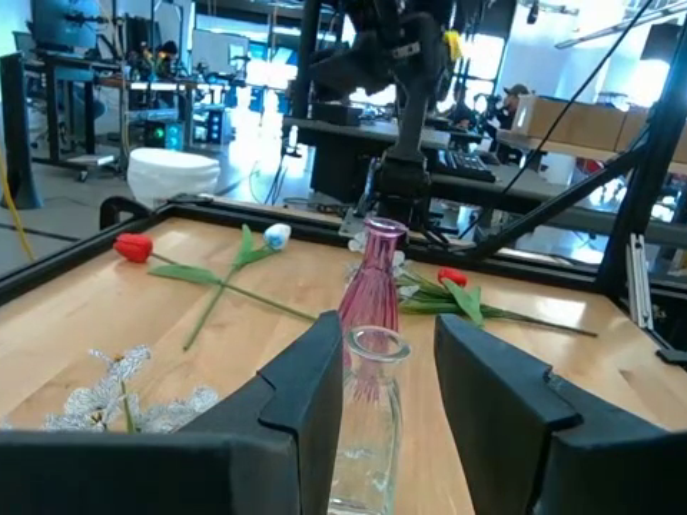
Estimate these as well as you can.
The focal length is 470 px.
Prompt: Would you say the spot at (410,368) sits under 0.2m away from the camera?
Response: No.

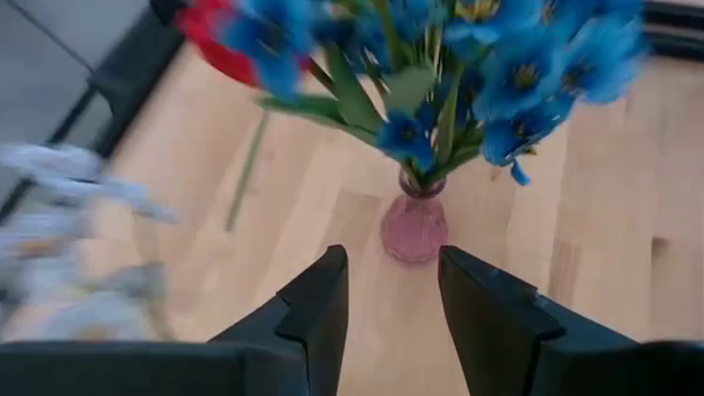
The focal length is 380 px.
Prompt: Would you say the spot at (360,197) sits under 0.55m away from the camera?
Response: Yes.

